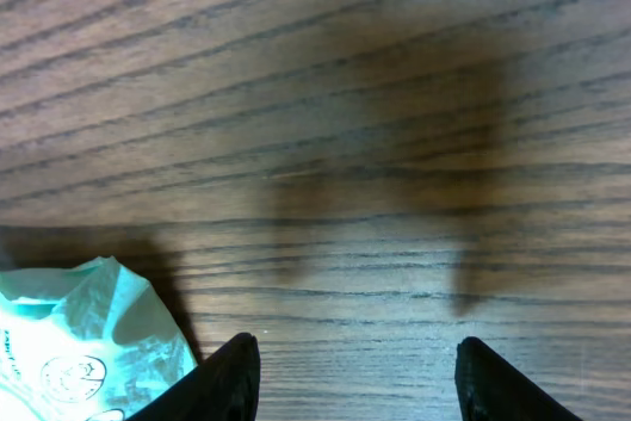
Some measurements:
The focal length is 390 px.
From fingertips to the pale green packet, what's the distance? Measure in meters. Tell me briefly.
Distance is 0.063 m.
